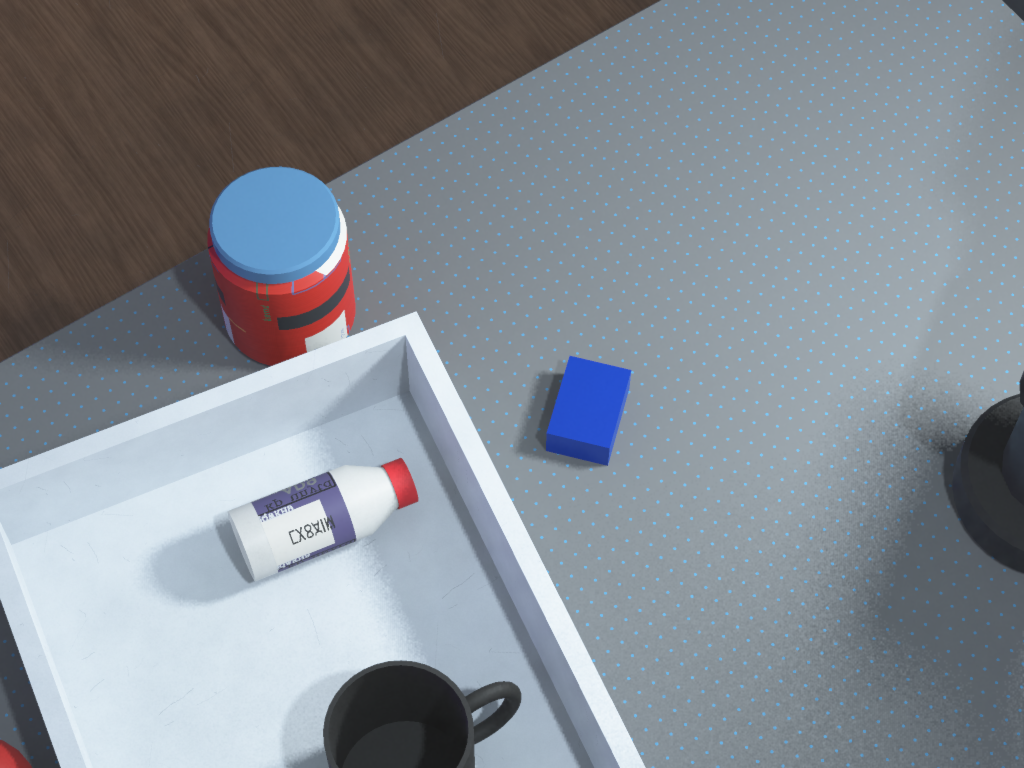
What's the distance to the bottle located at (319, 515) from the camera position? 127 centimeters.
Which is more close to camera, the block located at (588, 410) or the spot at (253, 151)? The block located at (588, 410).
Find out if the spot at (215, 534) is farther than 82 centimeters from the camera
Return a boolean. True
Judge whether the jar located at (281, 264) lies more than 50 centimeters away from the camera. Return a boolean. True
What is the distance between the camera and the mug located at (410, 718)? 125 centimeters.
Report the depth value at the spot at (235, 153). 257 centimeters.
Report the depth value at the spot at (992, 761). 125 centimeters.
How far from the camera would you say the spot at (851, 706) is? 126 centimeters.
